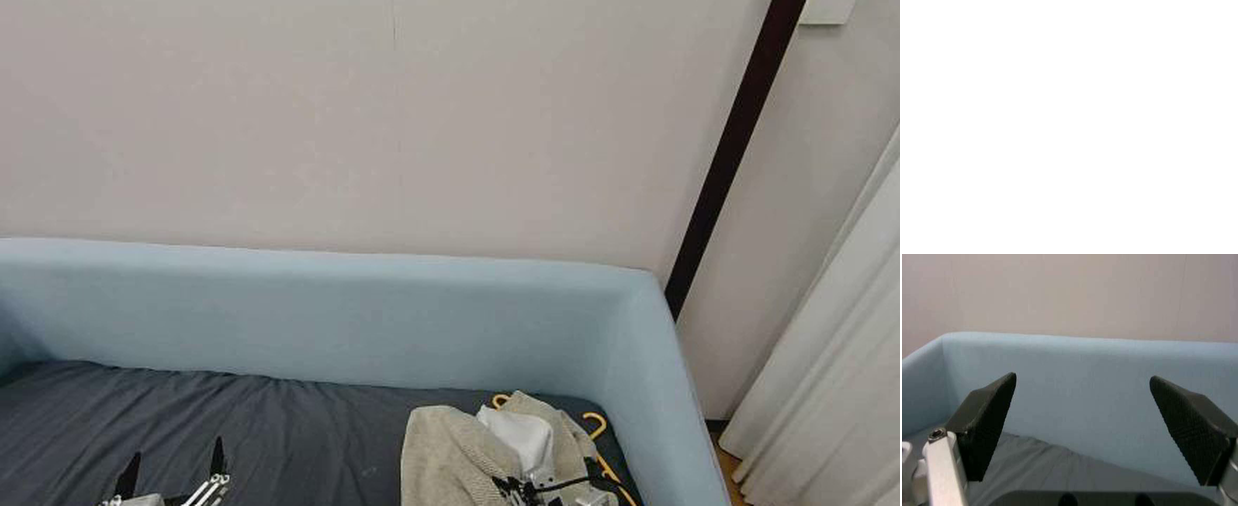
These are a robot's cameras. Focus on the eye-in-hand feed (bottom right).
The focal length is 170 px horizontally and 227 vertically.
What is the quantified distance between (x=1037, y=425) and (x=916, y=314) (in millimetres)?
904

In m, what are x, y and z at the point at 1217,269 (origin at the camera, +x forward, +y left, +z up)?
(0.547, -0.483, 0.272)

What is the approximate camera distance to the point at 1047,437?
2.169 feet

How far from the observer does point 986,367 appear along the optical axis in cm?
65.6

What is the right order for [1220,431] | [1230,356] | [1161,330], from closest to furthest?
1. [1220,431]
2. [1230,356]
3. [1161,330]

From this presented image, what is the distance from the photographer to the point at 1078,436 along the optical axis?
0.61 metres

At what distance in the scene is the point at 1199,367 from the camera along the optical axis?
0.43 m

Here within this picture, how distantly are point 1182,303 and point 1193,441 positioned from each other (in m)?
0.65

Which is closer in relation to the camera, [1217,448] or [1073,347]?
[1217,448]

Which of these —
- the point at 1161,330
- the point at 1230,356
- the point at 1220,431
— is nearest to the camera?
the point at 1220,431

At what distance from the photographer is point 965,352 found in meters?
0.68

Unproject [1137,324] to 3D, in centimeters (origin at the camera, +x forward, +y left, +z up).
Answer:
(64.8, -26.3, 16.2)

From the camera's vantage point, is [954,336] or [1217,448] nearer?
[1217,448]

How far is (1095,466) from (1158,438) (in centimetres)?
21.8

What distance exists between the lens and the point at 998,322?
32.06 inches

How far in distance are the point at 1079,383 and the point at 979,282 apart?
2.050 ft

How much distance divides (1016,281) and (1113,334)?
1.486ft

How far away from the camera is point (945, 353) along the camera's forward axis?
734 mm

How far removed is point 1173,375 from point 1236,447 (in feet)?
1.44

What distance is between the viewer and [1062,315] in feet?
2.36

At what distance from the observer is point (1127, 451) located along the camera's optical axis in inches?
22.13

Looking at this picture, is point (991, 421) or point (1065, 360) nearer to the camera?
point (991, 421)

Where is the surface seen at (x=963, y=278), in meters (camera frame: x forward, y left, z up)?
(0.812, 0.504, 0.370)
